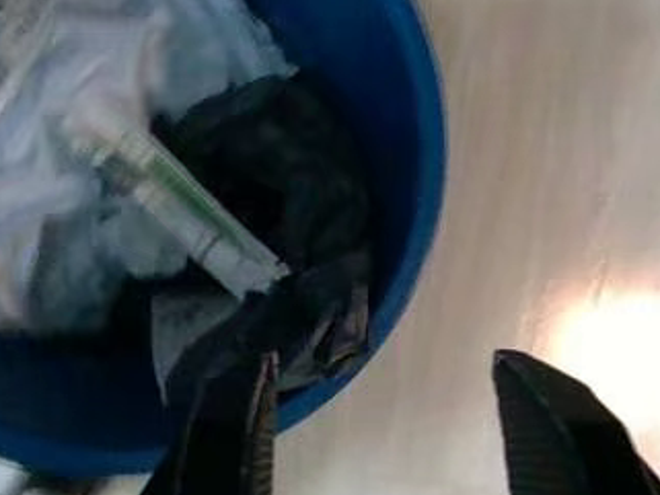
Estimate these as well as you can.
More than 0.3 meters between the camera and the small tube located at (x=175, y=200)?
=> yes
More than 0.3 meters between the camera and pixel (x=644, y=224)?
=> yes
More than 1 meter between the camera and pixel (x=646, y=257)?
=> no
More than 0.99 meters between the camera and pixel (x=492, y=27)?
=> no
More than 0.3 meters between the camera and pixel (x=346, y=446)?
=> yes
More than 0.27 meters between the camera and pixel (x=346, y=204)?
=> yes
